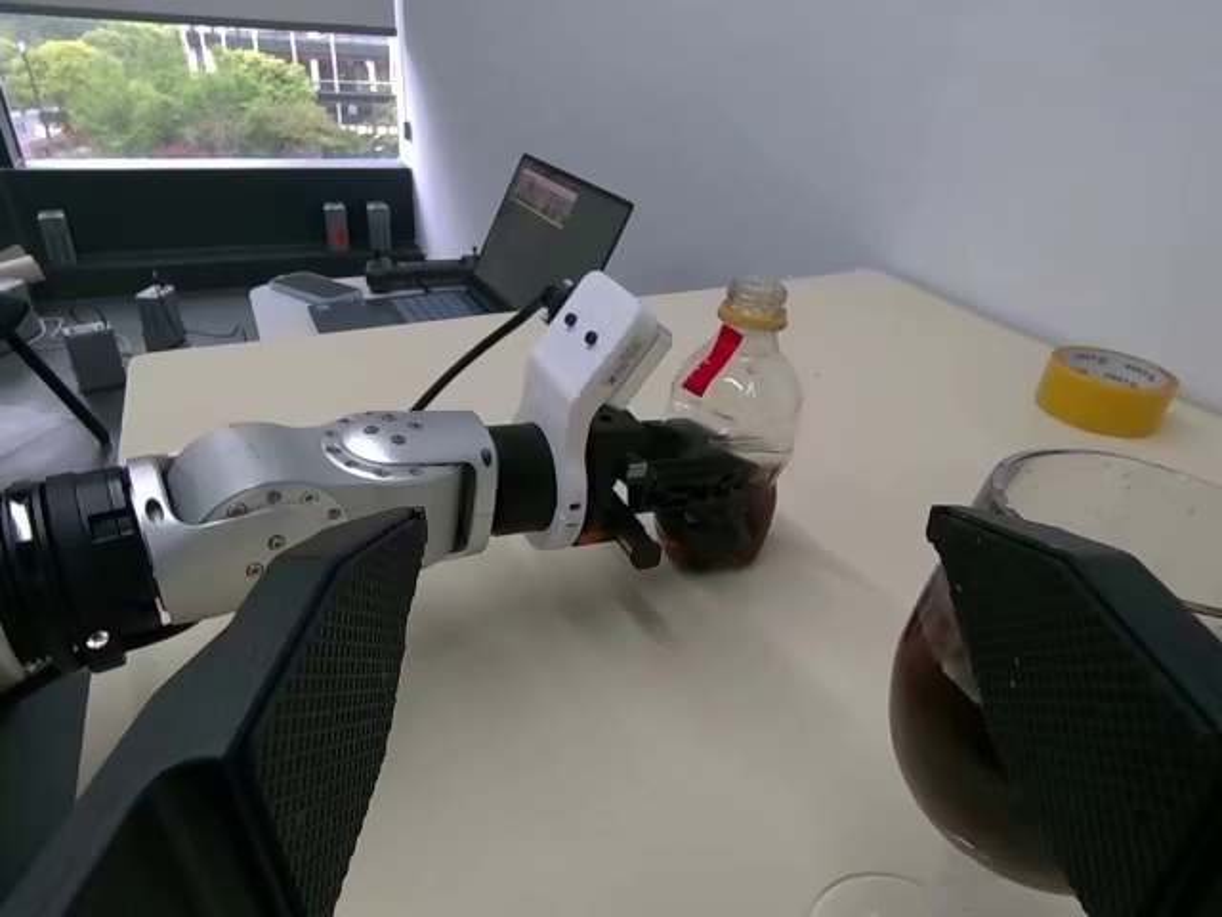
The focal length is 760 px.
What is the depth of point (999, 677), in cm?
8.8
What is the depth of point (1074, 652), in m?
0.074
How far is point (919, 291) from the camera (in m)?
0.865
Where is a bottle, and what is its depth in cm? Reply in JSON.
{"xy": [736, 386], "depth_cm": 37.5}
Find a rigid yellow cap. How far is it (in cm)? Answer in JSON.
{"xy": [1110, 392], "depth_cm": 57.7}
